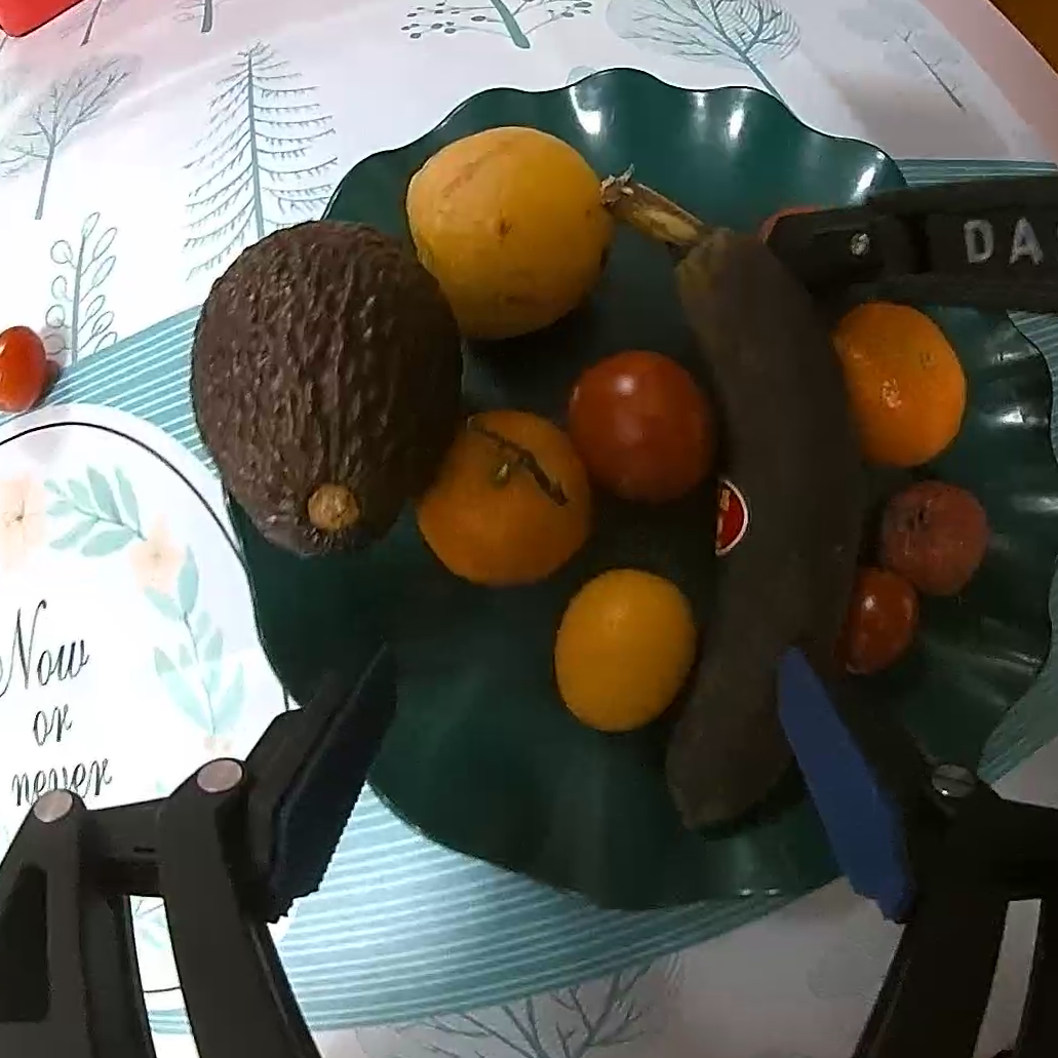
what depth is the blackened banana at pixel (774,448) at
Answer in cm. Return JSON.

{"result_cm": 13.5}

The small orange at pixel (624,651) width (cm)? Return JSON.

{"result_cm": 3.0}

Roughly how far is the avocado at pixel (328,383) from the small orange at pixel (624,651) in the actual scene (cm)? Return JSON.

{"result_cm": 7.8}

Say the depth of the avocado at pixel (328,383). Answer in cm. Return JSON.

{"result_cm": 10.1}

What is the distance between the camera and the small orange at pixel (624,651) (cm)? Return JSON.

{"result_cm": 12.8}

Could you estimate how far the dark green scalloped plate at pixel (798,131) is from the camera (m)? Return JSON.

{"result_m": 0.181}

